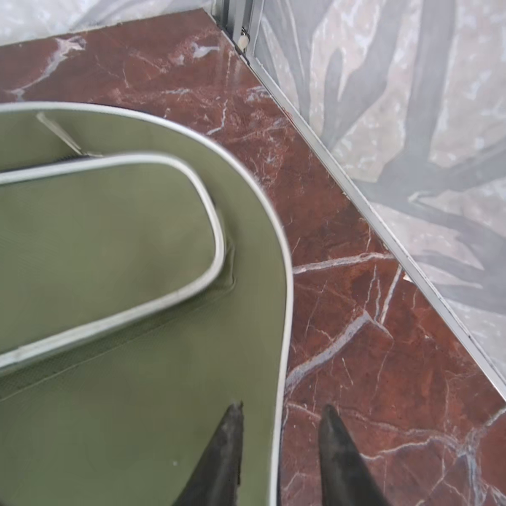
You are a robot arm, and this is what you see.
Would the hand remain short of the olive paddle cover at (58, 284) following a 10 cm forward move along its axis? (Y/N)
N
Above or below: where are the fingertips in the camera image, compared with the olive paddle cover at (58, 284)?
In the camera image, the fingertips are below the olive paddle cover at (58, 284).
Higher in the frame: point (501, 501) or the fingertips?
The fingertips are higher in the frame.
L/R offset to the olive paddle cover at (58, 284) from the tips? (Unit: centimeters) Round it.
Estimate: 10 cm left.
